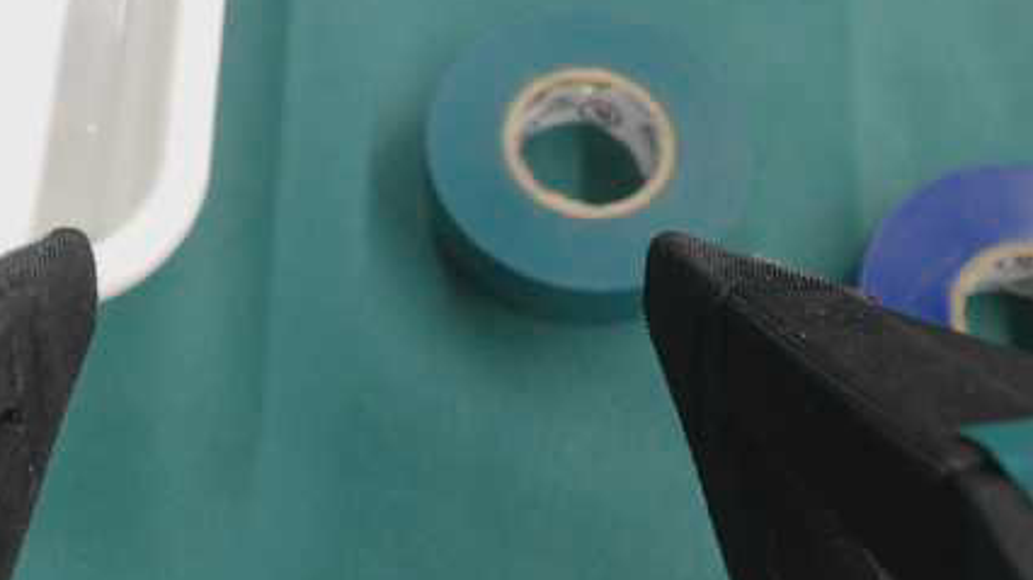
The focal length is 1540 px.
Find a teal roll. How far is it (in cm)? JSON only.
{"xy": [563, 256], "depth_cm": 32.0}
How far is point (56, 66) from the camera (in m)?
0.358
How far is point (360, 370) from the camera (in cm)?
32.7
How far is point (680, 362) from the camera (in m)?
0.155
